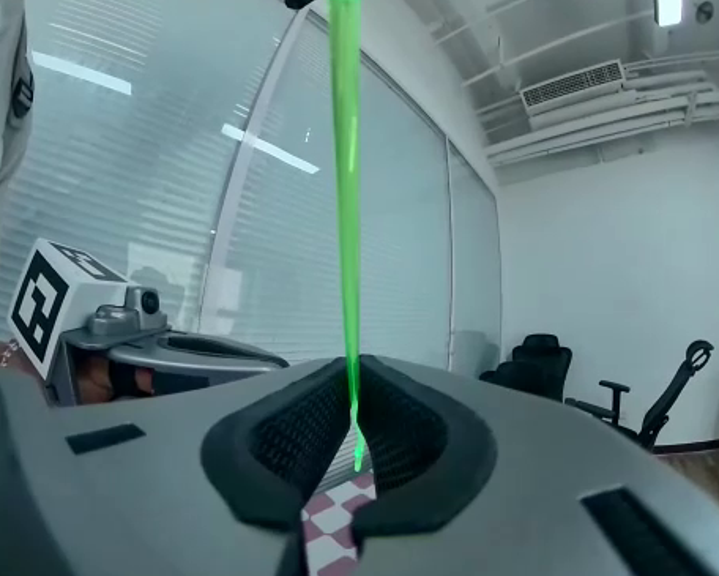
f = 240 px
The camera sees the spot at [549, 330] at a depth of 1.82 metres.
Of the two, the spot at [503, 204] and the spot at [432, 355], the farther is the spot at [503, 204].
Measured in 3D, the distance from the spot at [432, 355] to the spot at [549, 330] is 1.53 metres.
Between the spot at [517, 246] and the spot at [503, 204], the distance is 0.49 metres.
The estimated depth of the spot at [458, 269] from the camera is 1.28 metres.
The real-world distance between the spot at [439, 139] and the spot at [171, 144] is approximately 1.37 metres.
